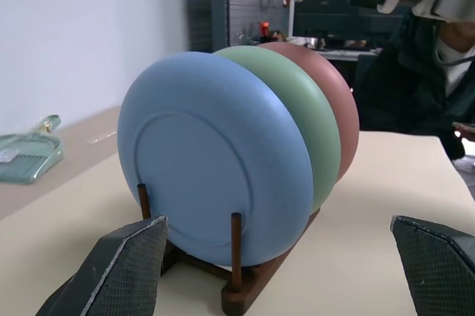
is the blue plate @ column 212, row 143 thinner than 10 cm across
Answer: No.
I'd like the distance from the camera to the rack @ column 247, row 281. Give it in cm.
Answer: 28.6 cm.
